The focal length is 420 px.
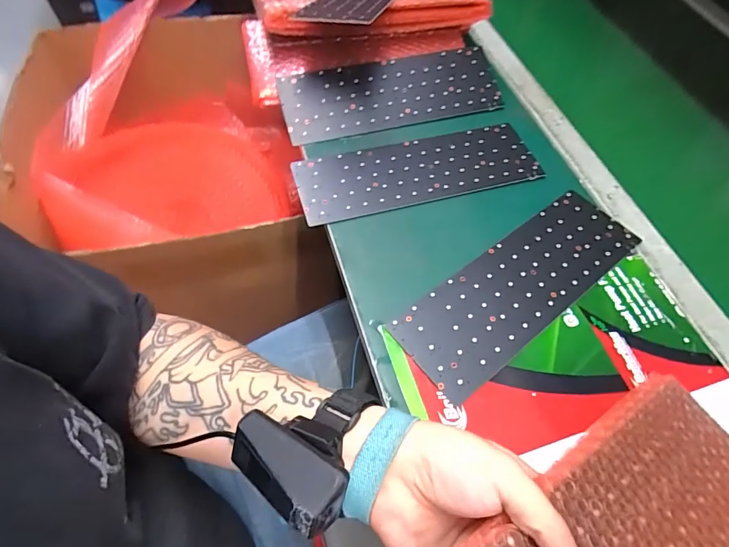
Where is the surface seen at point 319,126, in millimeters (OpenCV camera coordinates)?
(-55, -179, 516)

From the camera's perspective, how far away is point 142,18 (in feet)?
2.997

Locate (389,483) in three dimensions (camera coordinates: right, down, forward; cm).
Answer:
(1.4, 11.7, 23.8)

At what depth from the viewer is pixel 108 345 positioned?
10.43 inches

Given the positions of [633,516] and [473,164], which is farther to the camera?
[473,164]

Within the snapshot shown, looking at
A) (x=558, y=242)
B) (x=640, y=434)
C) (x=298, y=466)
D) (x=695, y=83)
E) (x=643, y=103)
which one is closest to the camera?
(x=298, y=466)

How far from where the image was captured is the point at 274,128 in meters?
1.127

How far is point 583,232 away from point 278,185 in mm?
624

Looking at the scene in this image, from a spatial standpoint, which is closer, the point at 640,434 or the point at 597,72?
the point at 640,434

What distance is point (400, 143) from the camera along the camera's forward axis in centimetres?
51.2

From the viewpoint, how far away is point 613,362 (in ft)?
1.261

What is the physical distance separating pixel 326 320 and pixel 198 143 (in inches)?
22.40

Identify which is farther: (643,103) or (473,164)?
(643,103)

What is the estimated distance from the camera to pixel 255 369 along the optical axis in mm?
302

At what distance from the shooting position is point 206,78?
1160mm

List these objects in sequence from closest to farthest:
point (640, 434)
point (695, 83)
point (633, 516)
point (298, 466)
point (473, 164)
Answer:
point (298, 466), point (633, 516), point (640, 434), point (473, 164), point (695, 83)

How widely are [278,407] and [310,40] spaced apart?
18.71 inches

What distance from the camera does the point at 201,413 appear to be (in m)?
0.285

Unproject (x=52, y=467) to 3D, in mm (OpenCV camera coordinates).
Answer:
(-137, 85, 187)

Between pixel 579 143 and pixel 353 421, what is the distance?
0.471 metres

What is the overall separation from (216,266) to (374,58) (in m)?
0.418

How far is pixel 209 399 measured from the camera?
28.6 centimetres

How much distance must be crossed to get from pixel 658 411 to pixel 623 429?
0.051m
